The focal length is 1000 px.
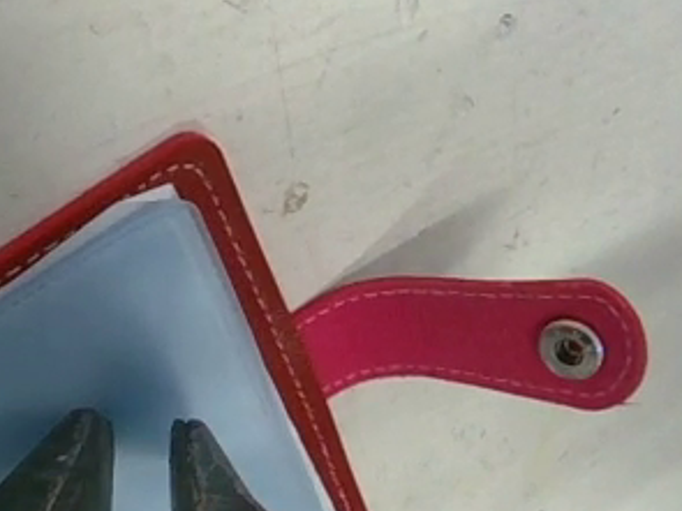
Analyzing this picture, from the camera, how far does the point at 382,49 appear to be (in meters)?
0.153

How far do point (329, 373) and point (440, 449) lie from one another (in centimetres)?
4.6

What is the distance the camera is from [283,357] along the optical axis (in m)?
0.164

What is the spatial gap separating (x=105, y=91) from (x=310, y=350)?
0.061 metres

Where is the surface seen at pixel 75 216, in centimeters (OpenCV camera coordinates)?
(-3.6, -0.5, 13.2)

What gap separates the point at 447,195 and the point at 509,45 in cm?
2.6

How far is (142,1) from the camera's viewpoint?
0.411 ft

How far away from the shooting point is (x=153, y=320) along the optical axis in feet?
0.482

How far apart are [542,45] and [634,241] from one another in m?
0.060

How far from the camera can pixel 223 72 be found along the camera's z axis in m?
0.137

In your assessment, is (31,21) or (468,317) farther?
(468,317)

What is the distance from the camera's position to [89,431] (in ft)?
0.430

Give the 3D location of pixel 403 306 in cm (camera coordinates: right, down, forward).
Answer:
(1.0, 0.8, 16.7)

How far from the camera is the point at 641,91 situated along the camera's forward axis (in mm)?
194

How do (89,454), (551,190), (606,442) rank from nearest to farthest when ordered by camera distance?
(89,454), (551,190), (606,442)

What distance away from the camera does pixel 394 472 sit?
20.4 centimetres

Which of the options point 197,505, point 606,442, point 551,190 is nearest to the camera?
point 197,505

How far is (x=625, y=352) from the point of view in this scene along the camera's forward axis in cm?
15.3

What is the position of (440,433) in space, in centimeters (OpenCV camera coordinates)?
(1.9, 3.6, 20.7)

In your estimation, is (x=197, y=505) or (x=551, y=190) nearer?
(x=197, y=505)

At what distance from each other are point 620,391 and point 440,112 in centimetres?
5.1

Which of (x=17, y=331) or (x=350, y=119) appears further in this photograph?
(x=350, y=119)
